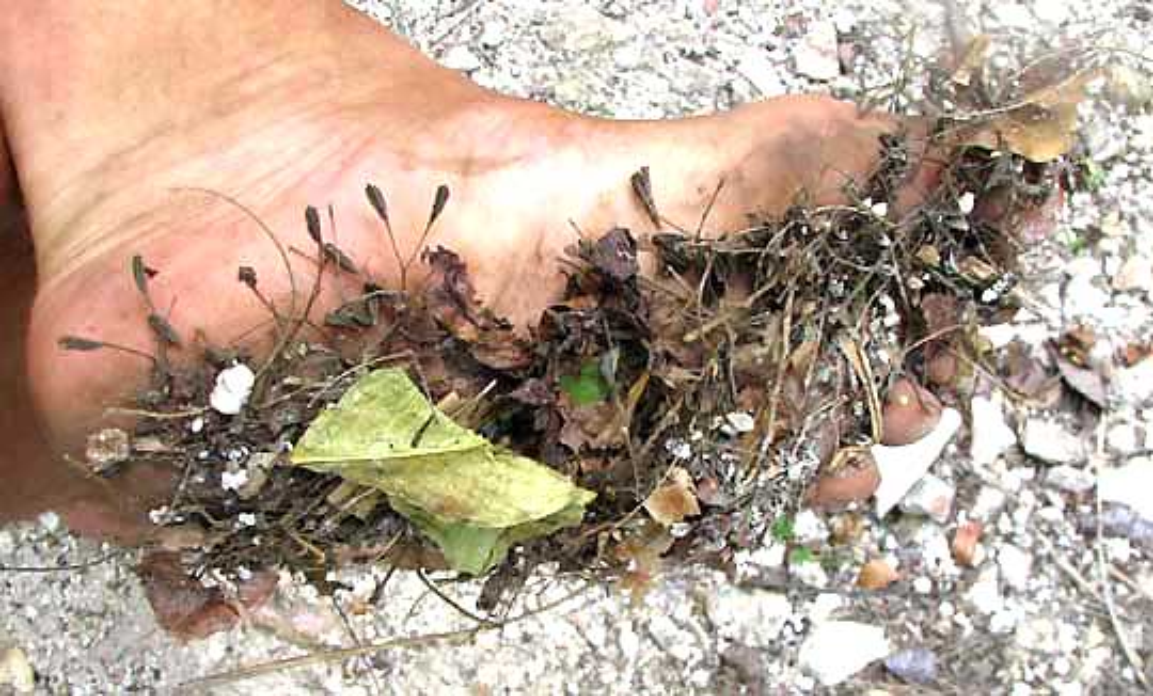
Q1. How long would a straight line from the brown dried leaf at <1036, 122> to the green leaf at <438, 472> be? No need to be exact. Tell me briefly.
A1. Best guess: 15 cm.

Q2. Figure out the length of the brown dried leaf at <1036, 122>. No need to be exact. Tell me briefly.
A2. Looks like 3 cm.

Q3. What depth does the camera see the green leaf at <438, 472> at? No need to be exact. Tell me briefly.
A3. Approximately 50 cm.

